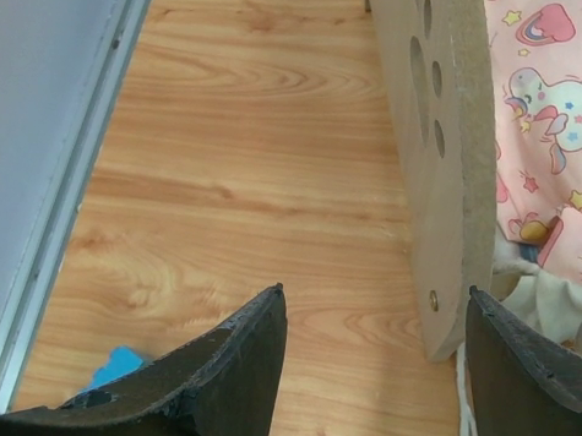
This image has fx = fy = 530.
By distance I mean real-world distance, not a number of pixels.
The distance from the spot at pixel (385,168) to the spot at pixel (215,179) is 13.7 cm.
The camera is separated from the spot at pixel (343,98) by 45.2 cm.
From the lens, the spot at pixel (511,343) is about 9.6 cm away.
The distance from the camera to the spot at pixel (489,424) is 10.8 cm.
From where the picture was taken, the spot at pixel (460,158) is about 17.3 cm away.
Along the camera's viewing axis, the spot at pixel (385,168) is 42.0 cm out.
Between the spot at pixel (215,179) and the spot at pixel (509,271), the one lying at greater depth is the spot at pixel (215,179).
